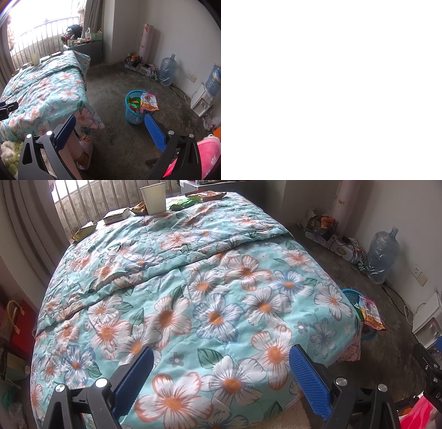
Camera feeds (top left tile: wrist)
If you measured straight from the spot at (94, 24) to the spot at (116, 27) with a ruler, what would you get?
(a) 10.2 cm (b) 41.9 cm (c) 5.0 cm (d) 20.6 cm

b

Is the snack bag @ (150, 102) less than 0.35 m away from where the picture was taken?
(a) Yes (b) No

b

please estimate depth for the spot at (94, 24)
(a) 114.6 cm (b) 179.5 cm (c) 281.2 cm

a

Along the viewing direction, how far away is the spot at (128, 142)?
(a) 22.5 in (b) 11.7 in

a

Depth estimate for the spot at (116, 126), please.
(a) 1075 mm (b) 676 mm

b

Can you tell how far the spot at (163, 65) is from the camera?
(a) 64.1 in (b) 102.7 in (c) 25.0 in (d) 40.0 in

d

